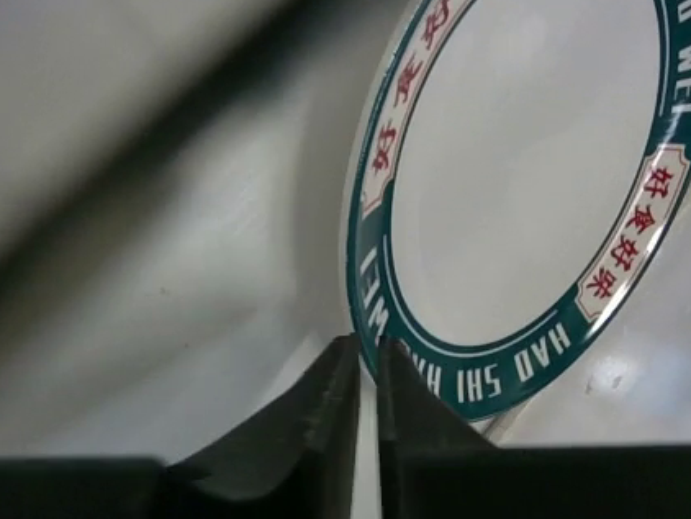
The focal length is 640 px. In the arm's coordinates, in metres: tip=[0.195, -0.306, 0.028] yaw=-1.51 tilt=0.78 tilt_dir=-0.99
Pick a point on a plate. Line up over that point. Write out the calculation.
Plate: at (536, 123)
Going straight down, the gripper lands at: (306, 308)
Gap right in the picture ~ 0.085 m
Gap up in the picture ~ 0.033 m
Picture right, in the arm's axes = (cos(yaw), sin(yaw)) = (cos(-1.51), sin(-1.51)) = (0.061, -0.998)
Picture up, in the arm's axes = (-sin(yaw), cos(yaw)) = (0.998, 0.061)
Move = gap right * picture right + gap up * picture up = 0.085 * (0.061, -0.998) + 0.033 * (0.998, 0.061) = (0.038, -0.083) m
Target = tip + move = (0.195, -0.306) + (0.038, -0.083) = (0.233, -0.389) m
Length of the move = sqrt(0.038**2 + (-0.083)**2) = 0.091 m
Lined up before moving (within 0.02 m)? 0.091 >= 0.02, so no
